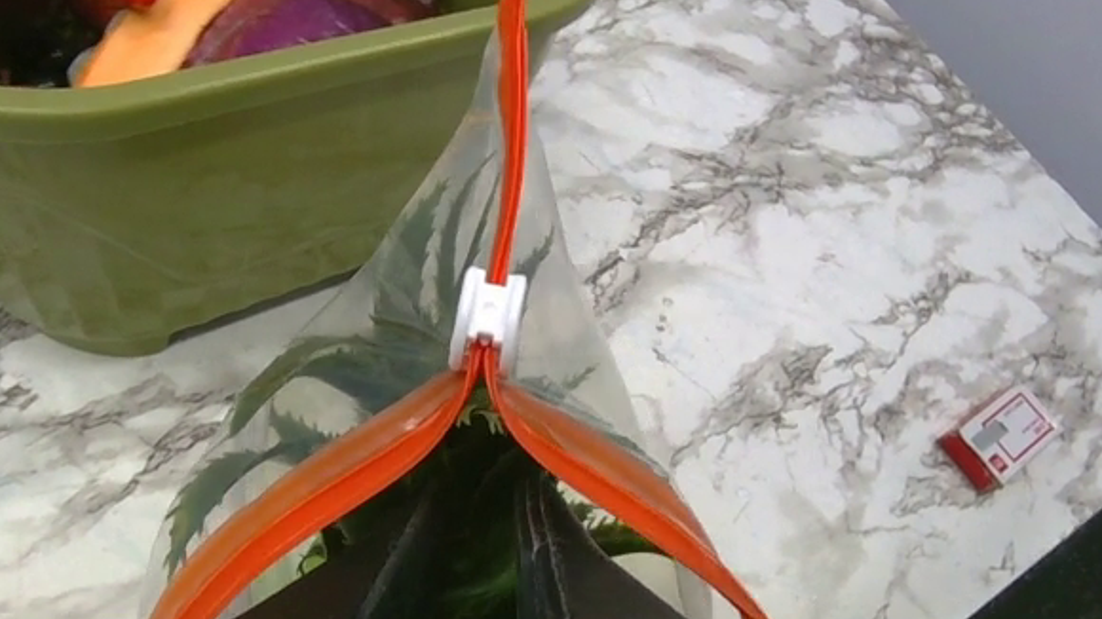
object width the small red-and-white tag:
4 centimetres.
